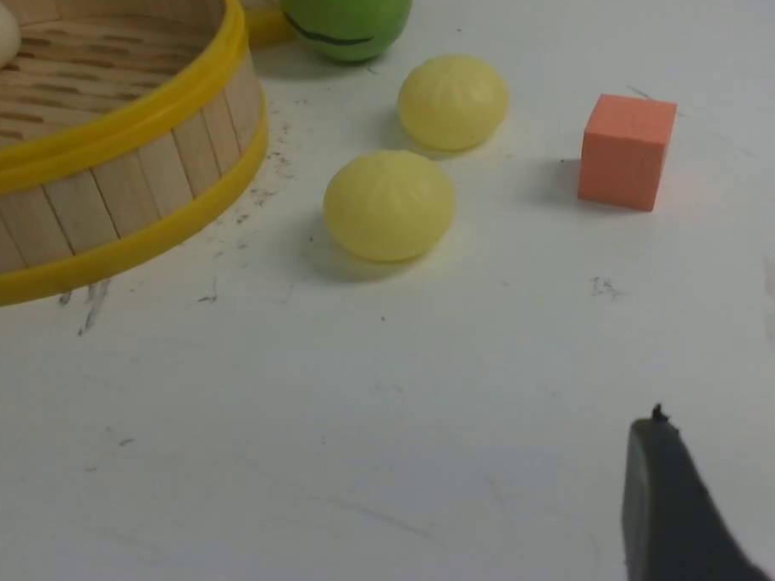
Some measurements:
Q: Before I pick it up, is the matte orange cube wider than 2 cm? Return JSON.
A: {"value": true}
